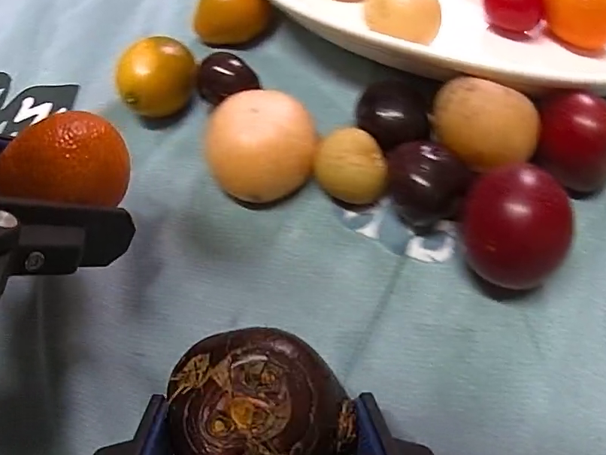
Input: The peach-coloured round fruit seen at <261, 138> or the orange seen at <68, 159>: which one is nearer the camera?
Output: the orange
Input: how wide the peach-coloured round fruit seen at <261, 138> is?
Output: about 4.1 cm
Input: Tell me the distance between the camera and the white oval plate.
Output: about 18.6 cm
